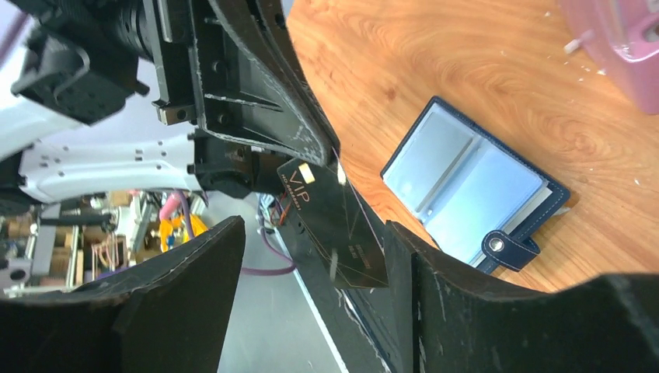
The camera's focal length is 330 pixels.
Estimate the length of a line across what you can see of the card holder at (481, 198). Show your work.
Physical size ≈ 14.8 cm
Edge pixels: (400, 144), (530, 237)
Size in pixels = √((530 − 400)² + (237 − 144)²) = 160 px
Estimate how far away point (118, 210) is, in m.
1.309
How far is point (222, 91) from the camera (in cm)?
18.7
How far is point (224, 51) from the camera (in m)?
0.181
